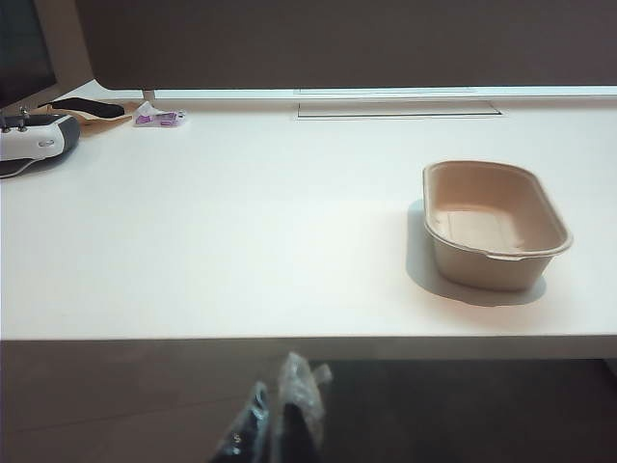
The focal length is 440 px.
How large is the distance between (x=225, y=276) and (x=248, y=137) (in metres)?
0.38

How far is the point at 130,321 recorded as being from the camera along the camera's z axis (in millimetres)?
336

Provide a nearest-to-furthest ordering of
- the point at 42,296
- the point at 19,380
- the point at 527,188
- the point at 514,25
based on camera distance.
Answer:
the point at 19,380, the point at 42,296, the point at 527,188, the point at 514,25

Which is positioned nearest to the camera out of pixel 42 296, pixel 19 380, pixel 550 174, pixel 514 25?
pixel 19 380

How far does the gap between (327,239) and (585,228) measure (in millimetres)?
264

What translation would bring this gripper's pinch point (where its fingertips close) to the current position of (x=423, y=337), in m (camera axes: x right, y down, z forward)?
(0.087, 0.038, 0.224)

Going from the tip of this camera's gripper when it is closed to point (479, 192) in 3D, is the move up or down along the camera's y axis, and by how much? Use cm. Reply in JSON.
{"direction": "up", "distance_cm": 8.2}

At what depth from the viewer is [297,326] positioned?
12.92 inches

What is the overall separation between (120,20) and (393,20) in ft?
1.69

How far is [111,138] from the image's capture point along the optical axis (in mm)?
713

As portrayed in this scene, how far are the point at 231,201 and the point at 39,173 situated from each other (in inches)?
11.24

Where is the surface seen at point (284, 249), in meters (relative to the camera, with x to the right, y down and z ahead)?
(-0.031, 0.016, 0.423)

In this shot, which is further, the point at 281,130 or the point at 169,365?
the point at 281,130

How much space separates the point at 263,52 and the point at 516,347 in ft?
2.42

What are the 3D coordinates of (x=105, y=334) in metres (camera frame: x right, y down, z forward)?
(-0.156, 0.075, 0.325)

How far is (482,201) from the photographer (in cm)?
48.3

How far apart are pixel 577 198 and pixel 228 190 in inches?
16.15

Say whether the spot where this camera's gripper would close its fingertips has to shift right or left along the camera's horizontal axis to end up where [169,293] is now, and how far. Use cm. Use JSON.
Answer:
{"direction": "left", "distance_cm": 11.3}

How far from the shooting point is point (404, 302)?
0.35m

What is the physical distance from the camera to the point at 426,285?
0.37m

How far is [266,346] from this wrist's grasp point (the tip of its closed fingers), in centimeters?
23.2

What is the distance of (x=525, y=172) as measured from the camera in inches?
17.90

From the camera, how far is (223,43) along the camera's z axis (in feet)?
2.79

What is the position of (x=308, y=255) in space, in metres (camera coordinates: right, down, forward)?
(-0.007, 0.021, 0.413)

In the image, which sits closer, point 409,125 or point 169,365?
point 169,365

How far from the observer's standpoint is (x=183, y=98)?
928 millimetres

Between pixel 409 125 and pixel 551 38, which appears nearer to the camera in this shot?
pixel 409 125
